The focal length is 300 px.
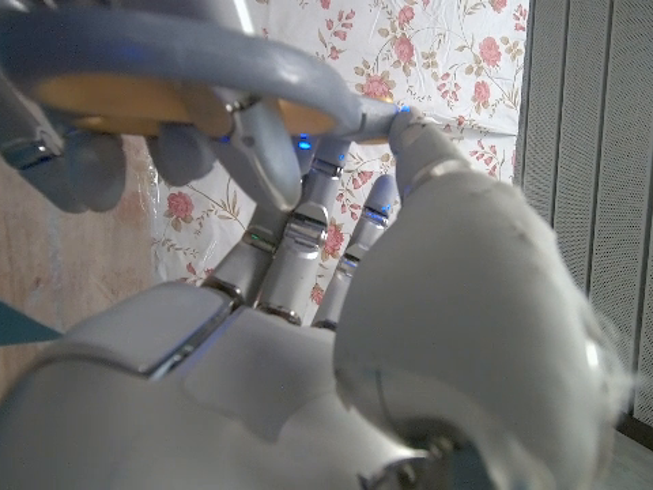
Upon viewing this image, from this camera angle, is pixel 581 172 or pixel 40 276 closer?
pixel 40 276

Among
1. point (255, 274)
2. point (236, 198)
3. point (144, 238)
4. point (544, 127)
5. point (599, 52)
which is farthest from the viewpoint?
point (544, 127)

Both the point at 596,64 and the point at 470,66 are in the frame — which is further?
the point at 596,64

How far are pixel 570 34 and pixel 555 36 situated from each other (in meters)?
0.075

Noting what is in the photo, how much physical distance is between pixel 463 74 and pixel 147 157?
711 millimetres

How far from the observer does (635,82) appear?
1049 mm

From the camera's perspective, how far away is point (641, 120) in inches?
40.54

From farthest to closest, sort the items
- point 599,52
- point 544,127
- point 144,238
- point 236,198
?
point 544,127, point 599,52, point 236,198, point 144,238

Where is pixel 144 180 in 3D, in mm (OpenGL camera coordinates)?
(-322, 106, -585)

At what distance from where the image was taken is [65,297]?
365 millimetres

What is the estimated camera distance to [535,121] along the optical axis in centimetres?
147.4

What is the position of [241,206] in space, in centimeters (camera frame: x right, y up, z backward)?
(-17.6, 7.5, -66.8)

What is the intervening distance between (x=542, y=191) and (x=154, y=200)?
1.641 metres

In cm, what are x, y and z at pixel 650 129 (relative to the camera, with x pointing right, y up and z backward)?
(118.1, 38.7, -100.2)

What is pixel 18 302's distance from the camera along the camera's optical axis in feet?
0.997

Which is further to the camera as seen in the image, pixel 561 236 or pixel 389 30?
pixel 561 236

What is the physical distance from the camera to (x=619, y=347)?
3.528 feet

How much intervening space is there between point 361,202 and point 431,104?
0.908 feet

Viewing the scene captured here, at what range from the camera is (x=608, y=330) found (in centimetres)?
111.5

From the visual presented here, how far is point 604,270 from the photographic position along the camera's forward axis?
3.729 feet

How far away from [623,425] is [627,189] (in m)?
0.846

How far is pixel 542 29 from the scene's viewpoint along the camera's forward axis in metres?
1.422

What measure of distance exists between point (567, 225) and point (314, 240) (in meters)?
1.630
